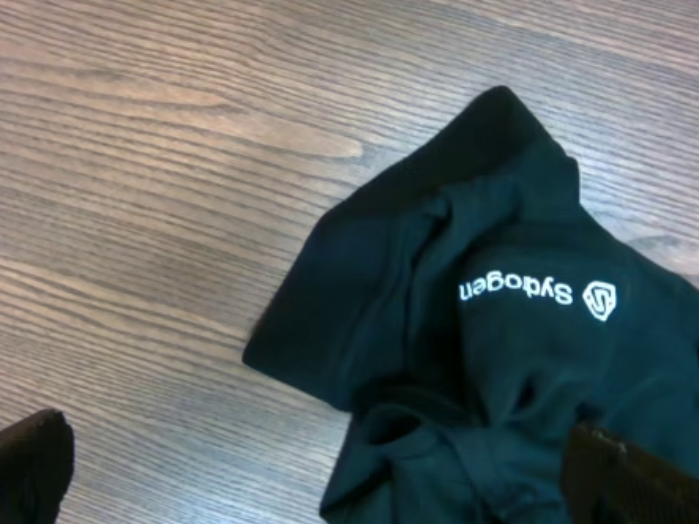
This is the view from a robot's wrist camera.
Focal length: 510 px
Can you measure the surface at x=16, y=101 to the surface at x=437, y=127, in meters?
0.247
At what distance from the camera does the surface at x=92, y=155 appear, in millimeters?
290
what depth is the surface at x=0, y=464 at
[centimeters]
7.2
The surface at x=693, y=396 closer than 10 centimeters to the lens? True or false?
False.
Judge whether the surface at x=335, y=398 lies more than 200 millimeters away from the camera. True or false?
True.
